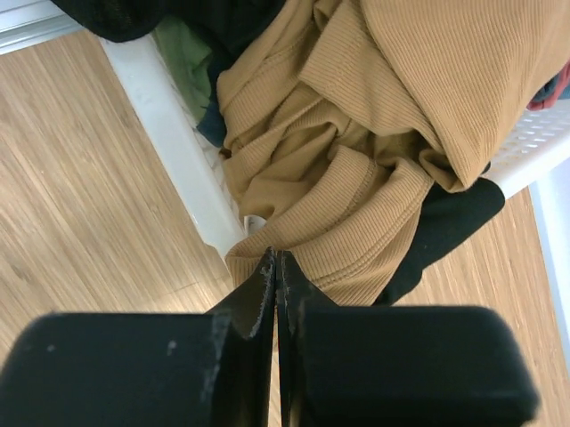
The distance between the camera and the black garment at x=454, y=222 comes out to 20 cm.
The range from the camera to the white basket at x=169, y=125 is 14 cm.
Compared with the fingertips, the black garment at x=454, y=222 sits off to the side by 10 cm right.
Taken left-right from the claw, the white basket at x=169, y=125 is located 4 cm left.
